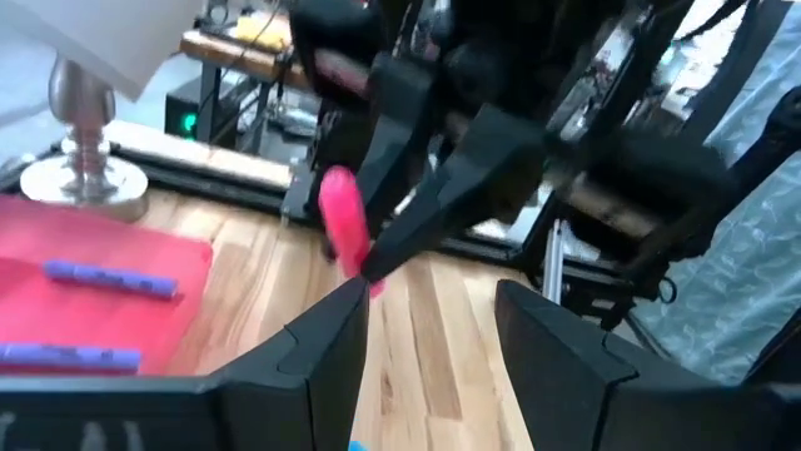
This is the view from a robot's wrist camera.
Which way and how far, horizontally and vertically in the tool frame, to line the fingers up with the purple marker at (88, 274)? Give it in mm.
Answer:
left: 326 mm, down: 125 mm
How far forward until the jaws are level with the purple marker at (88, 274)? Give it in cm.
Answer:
26.4 cm
